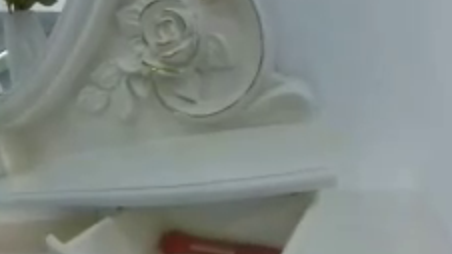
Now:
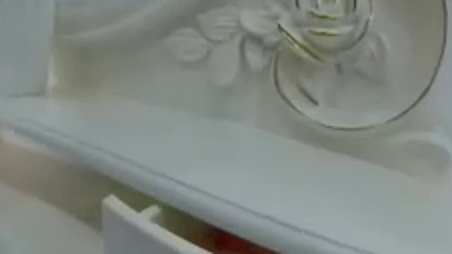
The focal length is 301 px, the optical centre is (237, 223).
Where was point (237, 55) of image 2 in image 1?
[127, 92]
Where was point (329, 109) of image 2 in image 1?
[204, 102]
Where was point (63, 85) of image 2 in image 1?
[17, 161]
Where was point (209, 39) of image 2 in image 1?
[104, 88]
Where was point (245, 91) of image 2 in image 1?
[143, 114]
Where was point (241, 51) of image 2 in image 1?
[129, 88]
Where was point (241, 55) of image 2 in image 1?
[130, 90]
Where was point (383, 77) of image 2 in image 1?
[229, 63]
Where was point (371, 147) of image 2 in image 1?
[245, 116]
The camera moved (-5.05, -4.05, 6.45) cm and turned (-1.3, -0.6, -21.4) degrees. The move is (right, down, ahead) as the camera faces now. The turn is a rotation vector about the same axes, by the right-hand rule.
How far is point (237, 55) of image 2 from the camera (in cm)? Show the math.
Match in image 1: (127, 92)
Lens distortion: too large to triangulate
Depth by eye ≈ 22.0 cm
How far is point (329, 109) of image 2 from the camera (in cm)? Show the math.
Match in image 1: (204, 102)
Lens distortion: too large to triangulate
Depth by eye ≈ 20.9 cm
